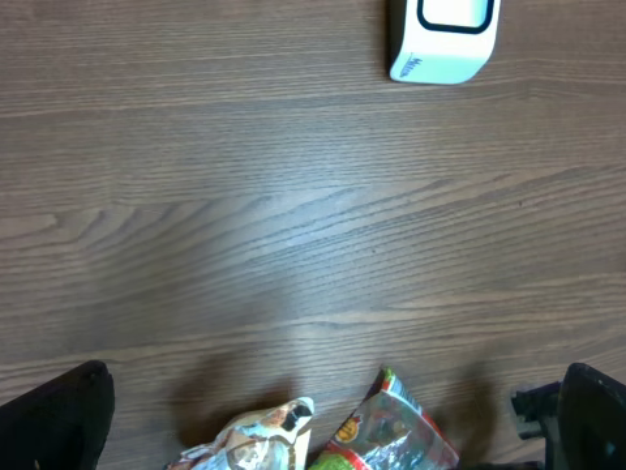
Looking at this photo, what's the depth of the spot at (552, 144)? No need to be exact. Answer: Around 46 centimeters.
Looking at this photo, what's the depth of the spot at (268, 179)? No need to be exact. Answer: Around 41 centimeters.
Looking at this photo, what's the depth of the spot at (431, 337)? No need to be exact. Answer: Around 43 centimeters.
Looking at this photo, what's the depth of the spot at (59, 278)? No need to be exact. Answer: Around 38 centimeters.
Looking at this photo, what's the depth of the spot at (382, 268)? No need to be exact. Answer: Around 42 centimeters.
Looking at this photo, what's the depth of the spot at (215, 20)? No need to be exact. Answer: Around 41 centimeters.
